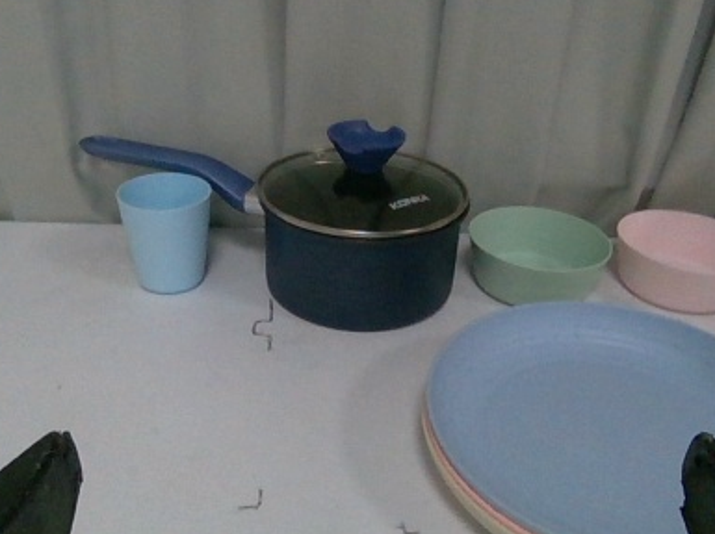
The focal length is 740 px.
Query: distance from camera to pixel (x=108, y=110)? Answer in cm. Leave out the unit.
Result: 63.7
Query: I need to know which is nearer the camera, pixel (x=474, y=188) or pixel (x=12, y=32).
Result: pixel (x=12, y=32)
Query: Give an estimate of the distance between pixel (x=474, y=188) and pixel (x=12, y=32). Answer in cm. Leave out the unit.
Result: 42.3
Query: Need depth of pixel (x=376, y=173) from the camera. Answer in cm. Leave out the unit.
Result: 58.7
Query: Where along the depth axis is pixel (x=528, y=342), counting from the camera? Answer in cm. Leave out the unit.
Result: 53.7
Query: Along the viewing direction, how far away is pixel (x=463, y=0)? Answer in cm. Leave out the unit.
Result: 59.3
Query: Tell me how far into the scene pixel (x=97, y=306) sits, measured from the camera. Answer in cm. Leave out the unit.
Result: 58.7
